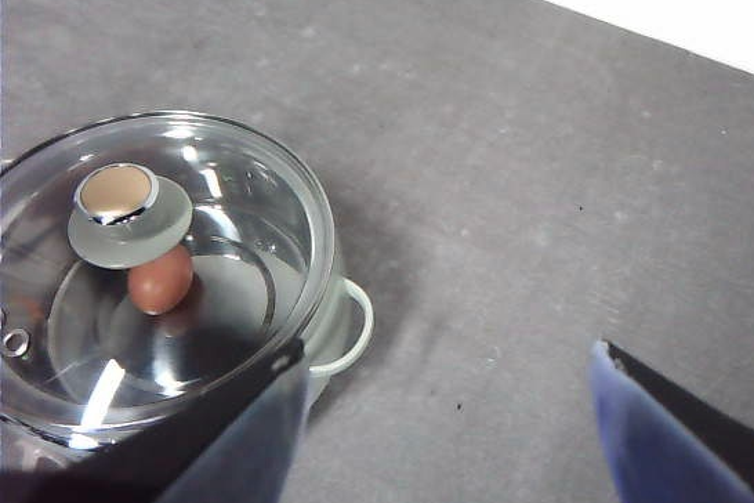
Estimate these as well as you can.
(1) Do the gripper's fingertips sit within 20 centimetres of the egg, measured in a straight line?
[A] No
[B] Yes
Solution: [A]
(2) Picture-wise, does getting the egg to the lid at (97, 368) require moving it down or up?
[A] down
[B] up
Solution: [A]
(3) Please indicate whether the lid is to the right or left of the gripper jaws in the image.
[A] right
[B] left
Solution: [B]
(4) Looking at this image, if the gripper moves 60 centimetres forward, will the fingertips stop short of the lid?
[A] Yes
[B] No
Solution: [B]
